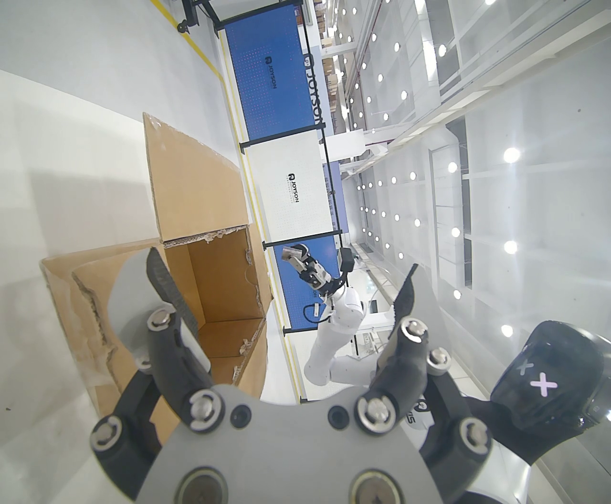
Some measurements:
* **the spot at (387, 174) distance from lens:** 6.87 meters
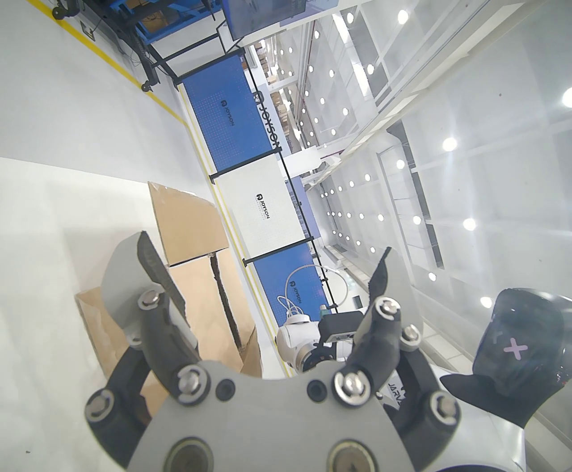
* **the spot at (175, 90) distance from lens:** 3.12 meters
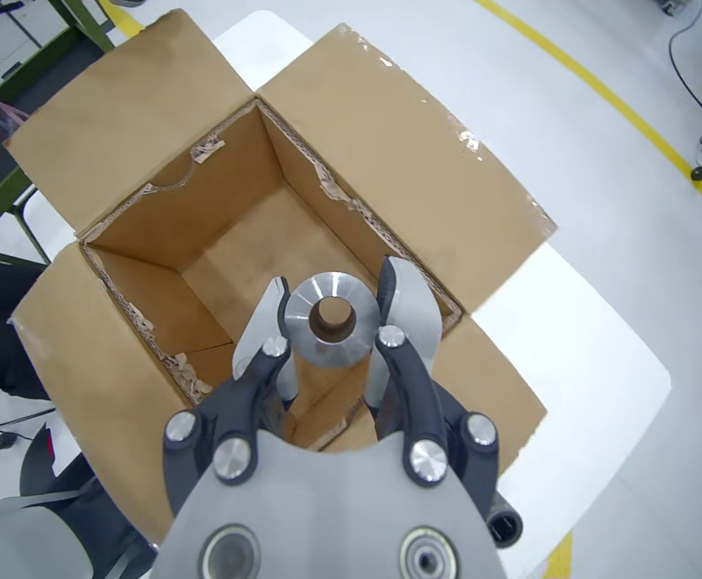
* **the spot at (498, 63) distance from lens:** 1.26 meters
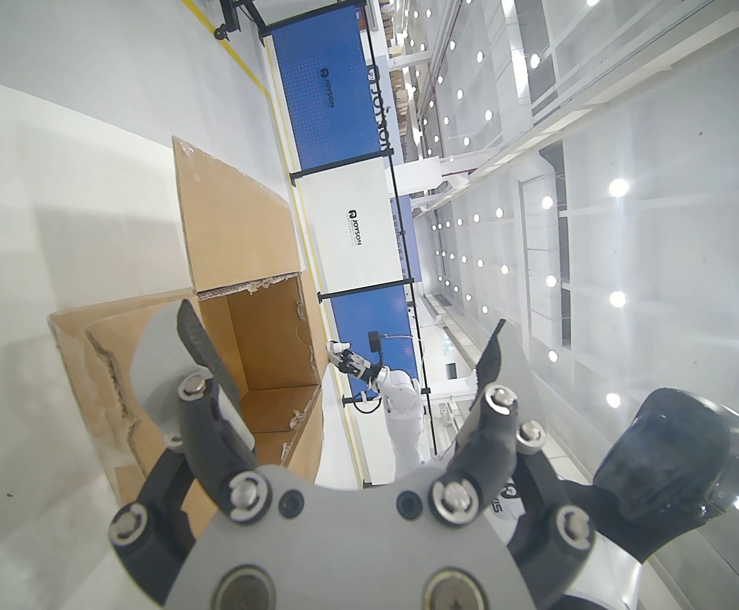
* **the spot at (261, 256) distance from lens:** 0.32 meters
